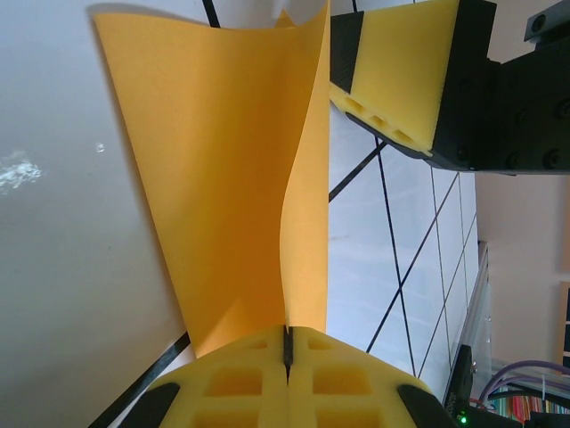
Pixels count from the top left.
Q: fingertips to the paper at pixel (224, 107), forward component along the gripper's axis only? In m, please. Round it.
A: 0.04 metres
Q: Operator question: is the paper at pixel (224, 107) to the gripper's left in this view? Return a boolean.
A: true
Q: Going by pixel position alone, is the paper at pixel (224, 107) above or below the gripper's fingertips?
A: above
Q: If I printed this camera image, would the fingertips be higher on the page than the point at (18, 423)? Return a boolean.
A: true
